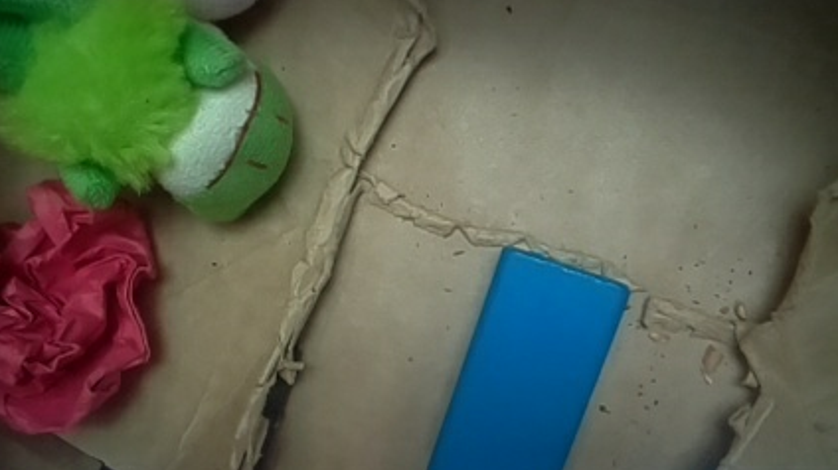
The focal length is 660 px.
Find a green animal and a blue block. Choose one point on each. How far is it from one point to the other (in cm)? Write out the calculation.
Green animal: pixel (105, 81), depth ≈ 13.5 cm
Blue block: pixel (548, 322), depth ≈ 16.3 cm
Offset in the image plane ≈ 11.1 cm
Depth offset = 16.3 − 13.5 = 2.8 cm
Straight-line distance = √(offset in the image plane² + depth offset²) = √(11.1² + 2.8²) = 11.4 cm
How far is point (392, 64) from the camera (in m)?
0.167
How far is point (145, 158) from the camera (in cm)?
14.3
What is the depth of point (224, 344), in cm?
17.2
